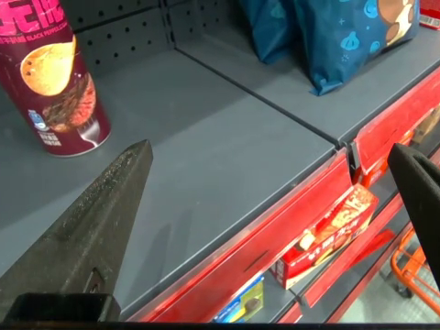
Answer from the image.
Q1. Where along the depth axis is the grey shelf board at pixel (227, 157), counting from the camera in cm?
A1. 26 centimeters

Q2. From the grey shelf board at pixel (227, 157), how far is the spot at (138, 134) in cm?
A2. 9 centimeters

Q3. Tell me the distance from the camera to the spot at (290, 107). In cm, please.
A3. 30 centimeters

Q4. The spot at (147, 218) is how far from the camera in cm?
A4. 22 centimeters

Q5. Is the camera closer to the spot at (294, 235) than to the spot at (138, 134)?
A5. Yes

